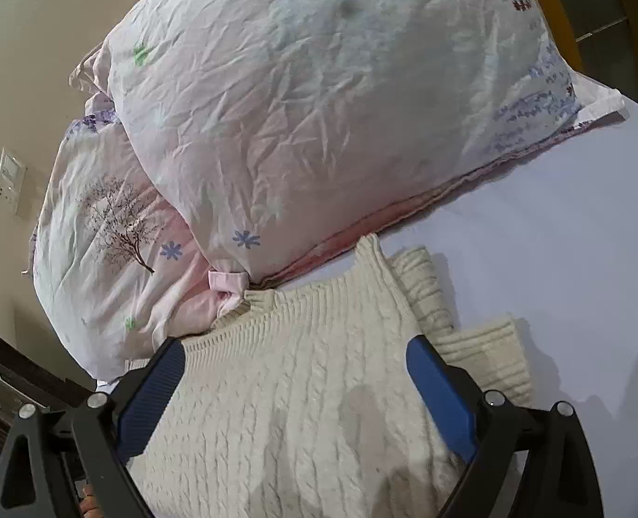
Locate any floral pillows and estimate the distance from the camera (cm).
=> (298, 112), 17.8 centimeters
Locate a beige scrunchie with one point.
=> I can't see the beige scrunchie here.
